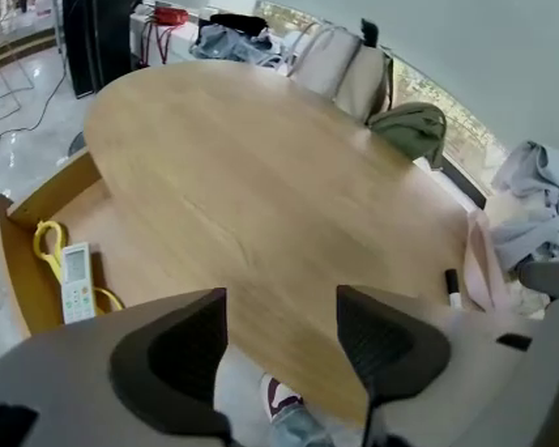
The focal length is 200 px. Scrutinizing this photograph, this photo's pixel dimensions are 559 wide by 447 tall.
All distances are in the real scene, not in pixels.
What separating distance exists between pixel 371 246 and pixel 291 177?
0.13 m

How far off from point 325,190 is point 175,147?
0.20 metres

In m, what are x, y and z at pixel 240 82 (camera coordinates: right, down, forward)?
(-0.087, -0.304, 0.359)

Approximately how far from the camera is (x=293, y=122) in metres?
0.33

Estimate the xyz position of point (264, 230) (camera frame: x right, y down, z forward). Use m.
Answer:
(-0.015, 0.007, 0.199)

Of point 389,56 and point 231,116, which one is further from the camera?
point 389,56

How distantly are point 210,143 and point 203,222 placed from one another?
12.0 centimetres

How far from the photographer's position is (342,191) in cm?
26.7

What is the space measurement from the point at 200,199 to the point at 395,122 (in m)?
0.46

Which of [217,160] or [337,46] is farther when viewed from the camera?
[337,46]

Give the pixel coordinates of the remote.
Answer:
(77, 282)

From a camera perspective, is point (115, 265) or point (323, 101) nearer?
point (115, 265)

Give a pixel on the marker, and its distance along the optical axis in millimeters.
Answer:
(453, 285), 225 millimeters

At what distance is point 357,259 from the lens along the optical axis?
0.21 meters

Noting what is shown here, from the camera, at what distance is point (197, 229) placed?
0.18 metres

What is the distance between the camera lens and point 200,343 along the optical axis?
7.2 cm

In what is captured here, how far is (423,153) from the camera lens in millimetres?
389

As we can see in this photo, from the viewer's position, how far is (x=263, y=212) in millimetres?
210

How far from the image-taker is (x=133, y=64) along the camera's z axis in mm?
965
